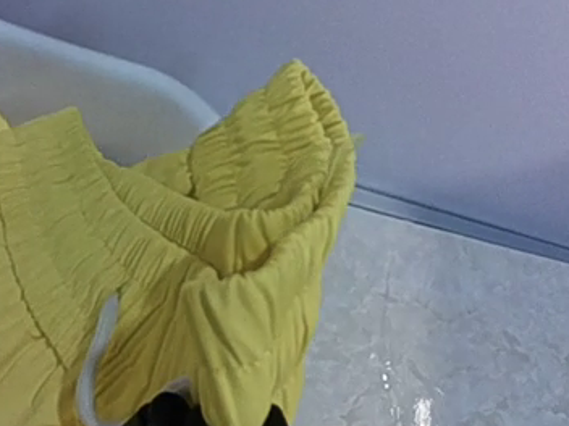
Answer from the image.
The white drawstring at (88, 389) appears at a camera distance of 0.213 m.
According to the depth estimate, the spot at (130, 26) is 0.387 m from the camera.
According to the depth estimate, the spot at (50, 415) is 0.214 m from the camera.
